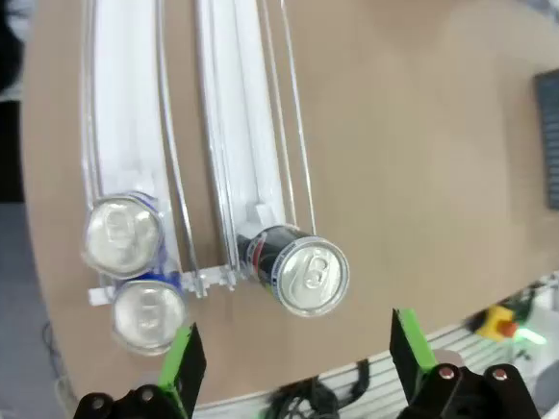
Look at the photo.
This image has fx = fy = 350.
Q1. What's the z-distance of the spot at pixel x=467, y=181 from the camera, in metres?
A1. It's 0.469 metres away.

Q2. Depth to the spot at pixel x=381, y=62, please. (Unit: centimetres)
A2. Looks like 41.5 centimetres.

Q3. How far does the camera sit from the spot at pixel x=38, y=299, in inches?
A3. Close to 42.0 inches.

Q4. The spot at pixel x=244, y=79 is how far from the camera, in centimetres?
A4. The depth is 35.4 centimetres.

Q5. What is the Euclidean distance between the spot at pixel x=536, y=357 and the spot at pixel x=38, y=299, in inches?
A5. I get 64.4 inches.

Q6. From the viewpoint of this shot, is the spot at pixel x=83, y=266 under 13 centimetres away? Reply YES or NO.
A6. NO

